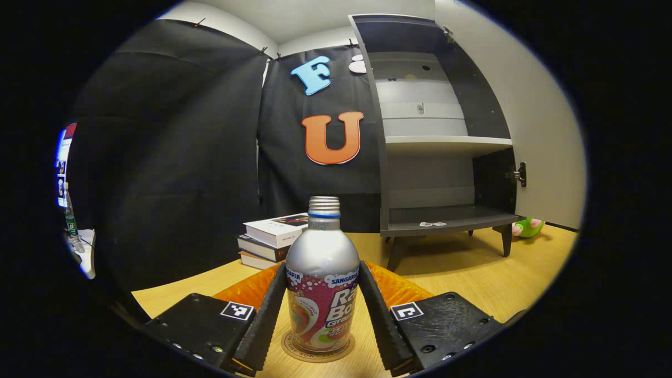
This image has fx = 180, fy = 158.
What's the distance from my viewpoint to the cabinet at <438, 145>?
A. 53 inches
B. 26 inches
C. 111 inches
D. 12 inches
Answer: D
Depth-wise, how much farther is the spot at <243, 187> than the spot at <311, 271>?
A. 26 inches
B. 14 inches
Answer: A
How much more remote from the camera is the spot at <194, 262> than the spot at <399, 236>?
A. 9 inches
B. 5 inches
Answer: A
